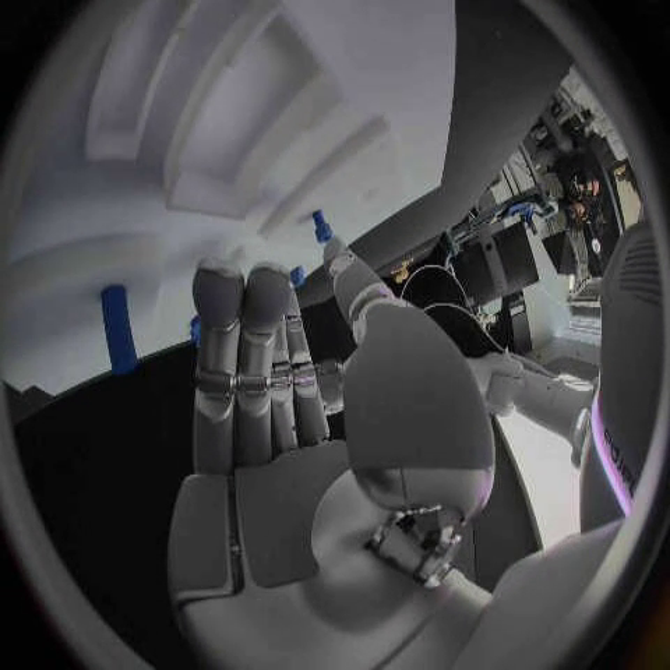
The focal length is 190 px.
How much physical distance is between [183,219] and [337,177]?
0.097m

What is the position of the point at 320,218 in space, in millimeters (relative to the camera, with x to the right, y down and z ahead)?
(-7, -72, 134)

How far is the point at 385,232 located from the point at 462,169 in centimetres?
15.4

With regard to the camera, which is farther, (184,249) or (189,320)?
(189,320)

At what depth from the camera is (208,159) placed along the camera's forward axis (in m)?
0.058

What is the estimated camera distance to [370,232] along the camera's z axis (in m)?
0.268

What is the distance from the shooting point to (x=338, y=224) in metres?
0.181

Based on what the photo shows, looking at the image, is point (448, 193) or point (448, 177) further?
point (448, 193)

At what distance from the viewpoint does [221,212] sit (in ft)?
0.294

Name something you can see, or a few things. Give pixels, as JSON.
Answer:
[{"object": "board", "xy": [168, 127]}]

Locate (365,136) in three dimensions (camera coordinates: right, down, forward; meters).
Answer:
(0.021, -0.094, 0.086)

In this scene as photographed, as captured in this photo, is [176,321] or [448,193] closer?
[176,321]

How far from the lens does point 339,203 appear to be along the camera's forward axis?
0.469ft

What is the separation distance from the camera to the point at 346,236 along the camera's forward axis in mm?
226

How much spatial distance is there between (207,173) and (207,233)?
42 millimetres

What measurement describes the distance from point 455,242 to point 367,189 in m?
1.126

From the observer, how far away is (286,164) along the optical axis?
8.6 centimetres

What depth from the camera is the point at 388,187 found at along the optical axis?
15.2cm
